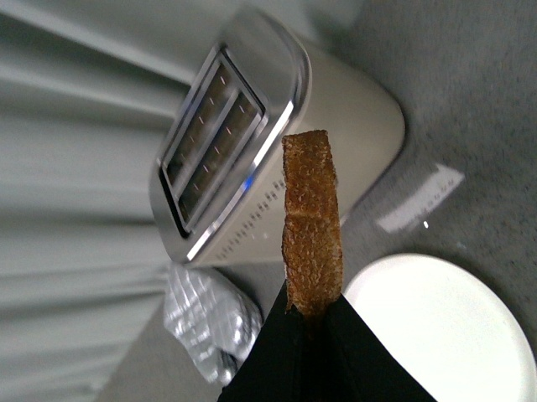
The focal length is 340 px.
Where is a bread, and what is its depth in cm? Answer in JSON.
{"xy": [312, 253], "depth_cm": 8.2}
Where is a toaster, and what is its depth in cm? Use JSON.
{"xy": [265, 85], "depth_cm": 26.1}
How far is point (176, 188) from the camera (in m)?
0.359
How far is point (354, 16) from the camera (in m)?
0.436
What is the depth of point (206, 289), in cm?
56.1
